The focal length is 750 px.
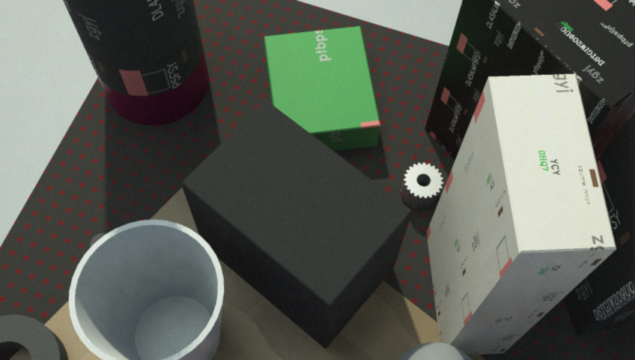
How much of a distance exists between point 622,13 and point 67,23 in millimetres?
1290

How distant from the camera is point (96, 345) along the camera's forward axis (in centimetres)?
38.3

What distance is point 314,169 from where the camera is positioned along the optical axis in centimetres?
41.7

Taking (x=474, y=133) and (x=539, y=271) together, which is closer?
(x=539, y=271)

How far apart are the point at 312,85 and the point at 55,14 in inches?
44.34

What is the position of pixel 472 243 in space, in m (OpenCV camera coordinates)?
(0.078, 0.032, 0.379)

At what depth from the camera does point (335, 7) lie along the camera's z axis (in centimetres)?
150.7

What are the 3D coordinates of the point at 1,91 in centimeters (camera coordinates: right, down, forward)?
(-59.1, -16.5, 141.2)

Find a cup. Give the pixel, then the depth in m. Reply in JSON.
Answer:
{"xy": [148, 294], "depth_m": 0.468}

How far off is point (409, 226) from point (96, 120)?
235 mm

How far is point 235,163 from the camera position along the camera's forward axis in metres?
0.42

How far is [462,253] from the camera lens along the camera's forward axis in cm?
40.2

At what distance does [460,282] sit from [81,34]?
270 millimetres

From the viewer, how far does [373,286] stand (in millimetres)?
471

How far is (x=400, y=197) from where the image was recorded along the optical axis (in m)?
0.52

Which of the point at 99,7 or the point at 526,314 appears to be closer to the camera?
the point at 526,314

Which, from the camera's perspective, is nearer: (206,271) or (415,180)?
(206,271)

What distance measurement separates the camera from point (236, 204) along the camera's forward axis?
0.41 m
